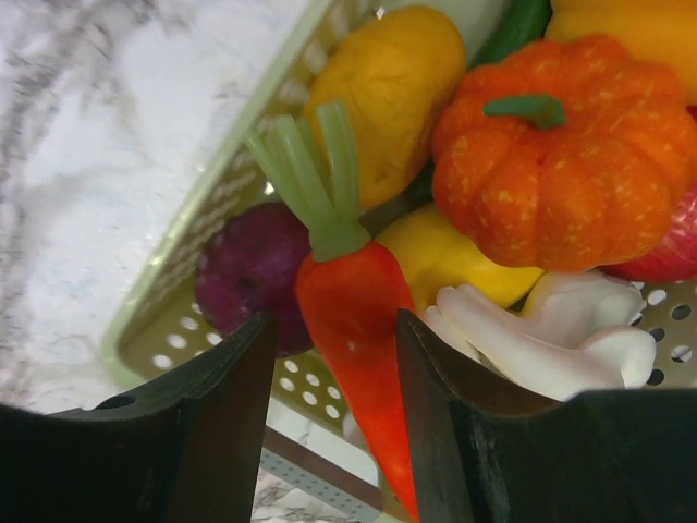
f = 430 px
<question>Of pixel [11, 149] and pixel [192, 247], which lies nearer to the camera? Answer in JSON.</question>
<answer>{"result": "pixel [192, 247]"}</answer>
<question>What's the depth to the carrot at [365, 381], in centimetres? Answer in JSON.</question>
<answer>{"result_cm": 15.3}</answer>
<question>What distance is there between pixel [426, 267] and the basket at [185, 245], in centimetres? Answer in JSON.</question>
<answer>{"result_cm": 9.9}</answer>
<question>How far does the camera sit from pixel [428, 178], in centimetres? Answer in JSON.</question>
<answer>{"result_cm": 20.0}</answer>
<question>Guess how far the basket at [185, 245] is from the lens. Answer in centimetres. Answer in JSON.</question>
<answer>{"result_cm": 16.9}</answer>
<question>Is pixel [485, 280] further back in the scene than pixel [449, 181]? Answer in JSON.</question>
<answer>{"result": true}</answer>
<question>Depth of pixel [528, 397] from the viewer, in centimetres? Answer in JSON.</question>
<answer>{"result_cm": 7.3}</answer>
